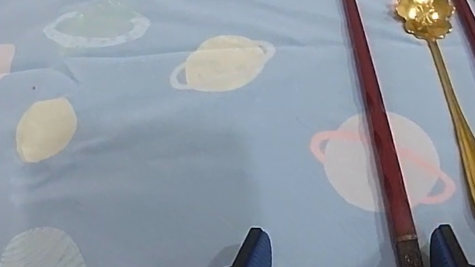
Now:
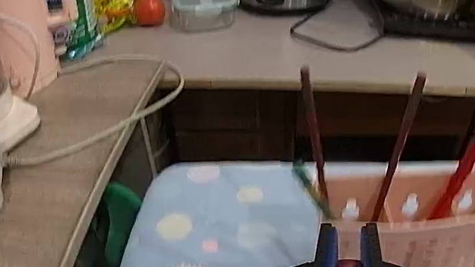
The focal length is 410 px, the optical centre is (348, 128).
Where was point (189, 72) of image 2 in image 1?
out of view
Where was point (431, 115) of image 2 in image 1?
out of view
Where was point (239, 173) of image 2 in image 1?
out of view
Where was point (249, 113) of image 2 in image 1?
out of view
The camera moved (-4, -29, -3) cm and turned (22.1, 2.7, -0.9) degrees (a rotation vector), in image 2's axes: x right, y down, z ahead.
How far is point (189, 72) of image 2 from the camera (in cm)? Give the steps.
Same point in image 1: out of view, so can't triangulate
Estimated depth ≈ 70.6 cm
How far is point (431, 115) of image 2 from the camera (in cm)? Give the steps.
Same point in image 1: out of view, so can't triangulate
Estimated depth ≈ 92.8 cm
